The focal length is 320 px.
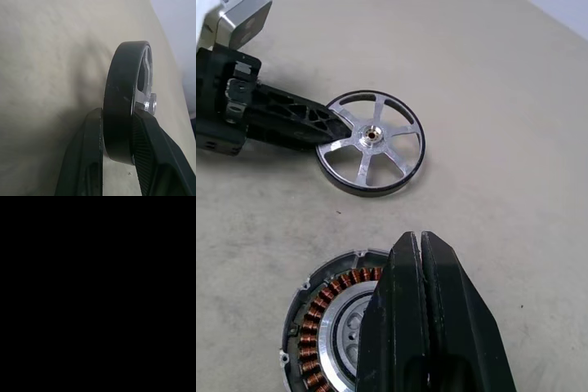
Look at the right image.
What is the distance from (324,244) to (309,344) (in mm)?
66

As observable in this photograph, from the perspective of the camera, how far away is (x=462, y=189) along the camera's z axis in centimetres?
25.7

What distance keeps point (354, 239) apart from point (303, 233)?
31 mm

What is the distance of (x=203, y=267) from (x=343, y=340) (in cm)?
8.6

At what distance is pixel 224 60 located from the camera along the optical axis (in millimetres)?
174

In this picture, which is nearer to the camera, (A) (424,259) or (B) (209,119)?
(A) (424,259)

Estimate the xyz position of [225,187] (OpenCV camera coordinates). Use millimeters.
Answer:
(-105, -5, 199)

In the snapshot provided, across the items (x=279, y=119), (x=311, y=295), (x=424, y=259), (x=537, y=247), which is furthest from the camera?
(x=537, y=247)

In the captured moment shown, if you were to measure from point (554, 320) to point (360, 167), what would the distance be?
6.24 inches

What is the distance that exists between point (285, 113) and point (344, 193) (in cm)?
6.5

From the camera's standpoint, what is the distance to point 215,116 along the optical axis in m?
0.180

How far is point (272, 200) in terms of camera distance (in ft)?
0.668

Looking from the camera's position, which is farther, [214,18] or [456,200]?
[456,200]

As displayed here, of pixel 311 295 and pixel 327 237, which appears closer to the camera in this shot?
pixel 311 295

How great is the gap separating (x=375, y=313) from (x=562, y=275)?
19.9 cm

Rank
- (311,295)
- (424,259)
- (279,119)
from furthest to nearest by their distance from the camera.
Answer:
1. (279,119)
2. (311,295)
3. (424,259)

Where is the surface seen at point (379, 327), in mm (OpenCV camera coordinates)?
(-3, 27, 67)

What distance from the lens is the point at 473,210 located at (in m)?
0.246

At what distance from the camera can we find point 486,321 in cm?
6.8

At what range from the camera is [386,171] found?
9.49 inches

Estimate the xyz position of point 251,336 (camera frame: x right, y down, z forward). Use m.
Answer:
(-0.068, 0.068, 0.153)

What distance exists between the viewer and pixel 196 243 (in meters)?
0.173

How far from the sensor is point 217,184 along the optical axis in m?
0.198
